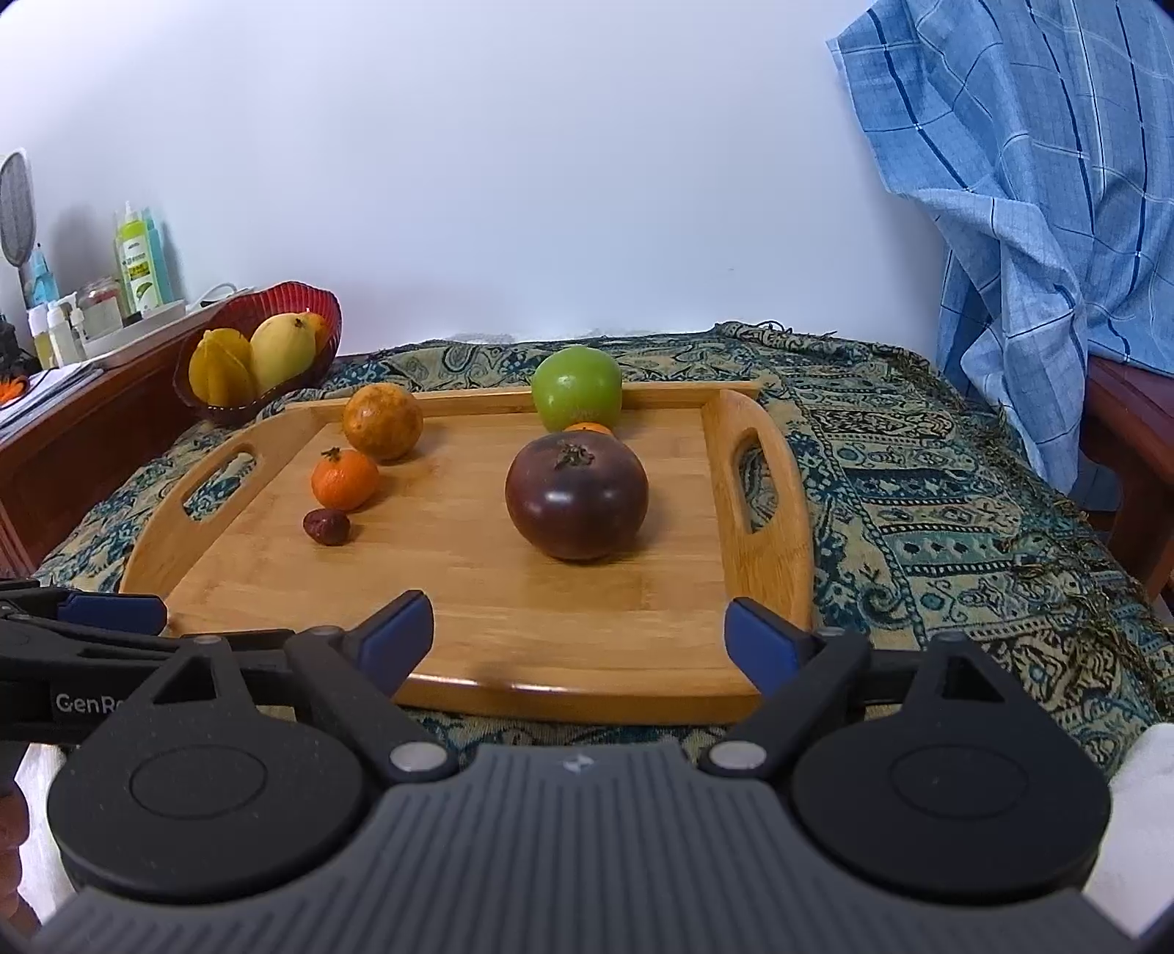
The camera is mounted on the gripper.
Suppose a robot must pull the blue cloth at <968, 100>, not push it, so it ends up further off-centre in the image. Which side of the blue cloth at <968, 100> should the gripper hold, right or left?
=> right
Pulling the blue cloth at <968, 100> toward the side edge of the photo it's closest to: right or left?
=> right
